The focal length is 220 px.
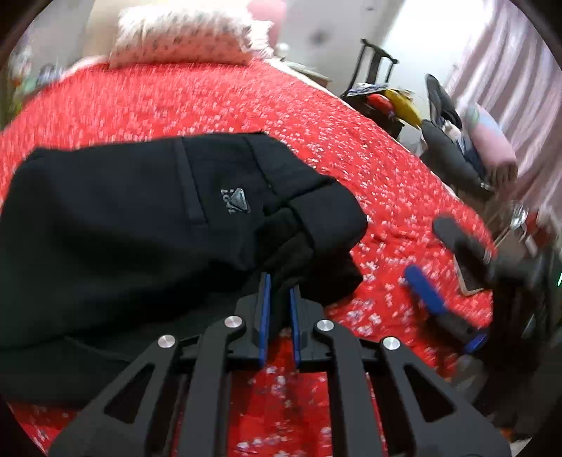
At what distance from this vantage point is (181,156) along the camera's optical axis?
0.163 m

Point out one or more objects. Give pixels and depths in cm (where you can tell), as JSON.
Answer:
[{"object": "red flowered bedspread", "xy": [210, 102], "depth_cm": 40.7}, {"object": "flowered pillow", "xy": [182, 35]}]

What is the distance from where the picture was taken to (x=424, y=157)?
3.362ft

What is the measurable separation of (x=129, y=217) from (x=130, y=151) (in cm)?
7.9

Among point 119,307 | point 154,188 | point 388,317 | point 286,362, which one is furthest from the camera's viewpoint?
point 388,317

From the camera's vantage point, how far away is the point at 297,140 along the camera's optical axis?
36.9 cm

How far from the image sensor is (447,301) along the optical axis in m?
0.197

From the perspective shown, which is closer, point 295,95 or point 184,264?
point 184,264

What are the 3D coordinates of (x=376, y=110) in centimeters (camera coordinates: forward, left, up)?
(126.6, -68.8, 85.4)

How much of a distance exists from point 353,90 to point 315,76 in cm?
32.9

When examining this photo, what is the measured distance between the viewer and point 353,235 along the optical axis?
14.7cm

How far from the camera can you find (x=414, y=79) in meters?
1.309

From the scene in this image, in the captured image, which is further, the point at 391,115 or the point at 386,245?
the point at 391,115

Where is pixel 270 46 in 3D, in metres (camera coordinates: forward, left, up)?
(1.254, 0.081, 1.447)

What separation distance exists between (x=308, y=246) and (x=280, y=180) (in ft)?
0.226

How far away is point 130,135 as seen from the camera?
0.253 meters

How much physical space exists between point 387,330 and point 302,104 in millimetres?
623

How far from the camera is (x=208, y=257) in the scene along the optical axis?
0.386 feet
